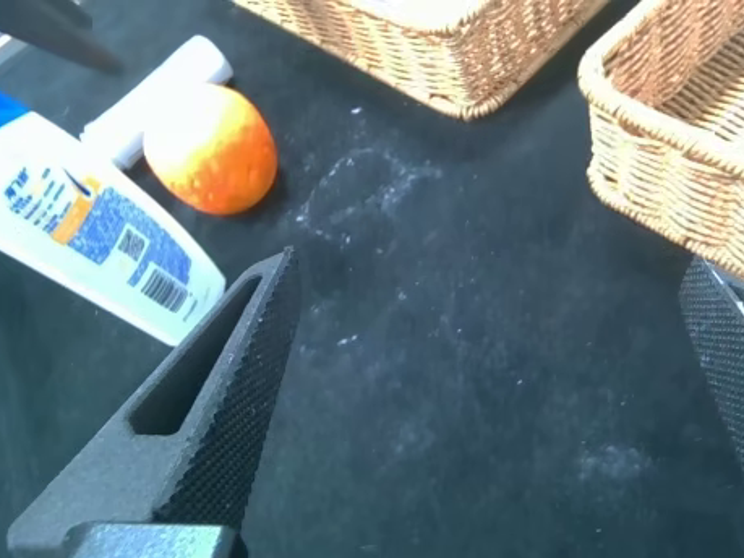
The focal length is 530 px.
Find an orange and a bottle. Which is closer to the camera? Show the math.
Orange: pixel (213, 159), depth: about 30.5 cm
Bottle: pixel (31, 193), depth: about 21.5 cm
Comparison: 21.5 < 30.5
Answer: bottle
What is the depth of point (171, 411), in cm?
8.8
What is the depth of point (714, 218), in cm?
21.8
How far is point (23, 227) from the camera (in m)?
0.215
